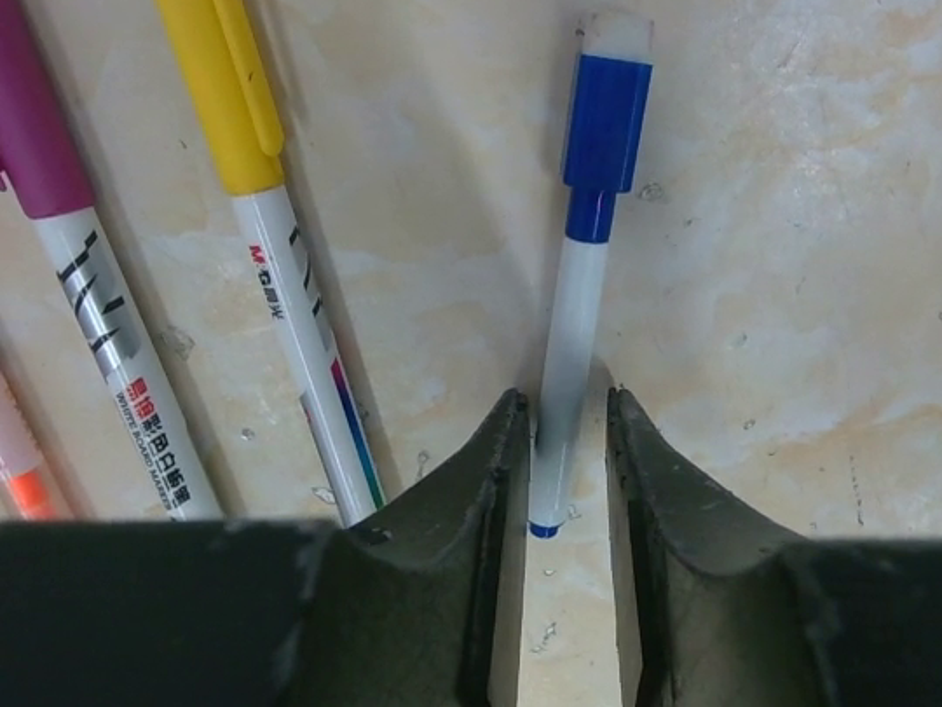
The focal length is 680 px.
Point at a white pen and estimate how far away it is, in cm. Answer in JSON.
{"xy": [614, 61], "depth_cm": 11.6}
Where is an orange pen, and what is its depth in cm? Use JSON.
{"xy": [25, 475], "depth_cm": 14.5}
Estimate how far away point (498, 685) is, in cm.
8.3
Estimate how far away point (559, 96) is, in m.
0.129
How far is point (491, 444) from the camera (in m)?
0.110
